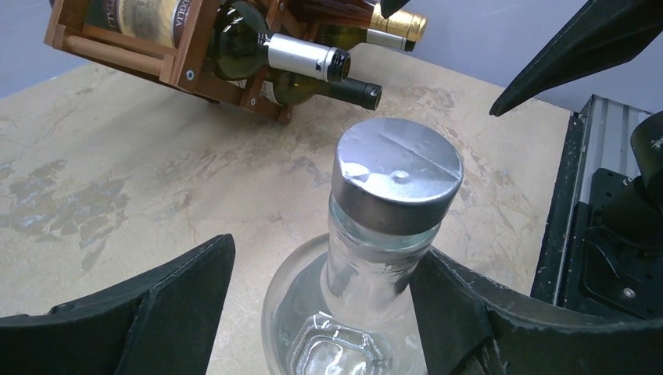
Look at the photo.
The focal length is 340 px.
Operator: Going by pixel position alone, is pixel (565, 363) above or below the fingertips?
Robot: Below
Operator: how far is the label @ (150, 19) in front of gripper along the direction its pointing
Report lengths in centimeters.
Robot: Approx. 22.1 centimeters
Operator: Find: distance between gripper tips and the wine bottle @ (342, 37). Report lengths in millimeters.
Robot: Approx. 426 millimeters
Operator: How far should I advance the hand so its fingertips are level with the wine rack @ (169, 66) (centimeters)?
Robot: Approx. 15.3 centimeters
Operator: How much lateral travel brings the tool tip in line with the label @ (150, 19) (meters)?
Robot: Left 0.153 meters
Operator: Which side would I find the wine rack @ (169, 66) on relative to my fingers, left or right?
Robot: Left
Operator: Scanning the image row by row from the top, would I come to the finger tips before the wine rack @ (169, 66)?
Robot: No
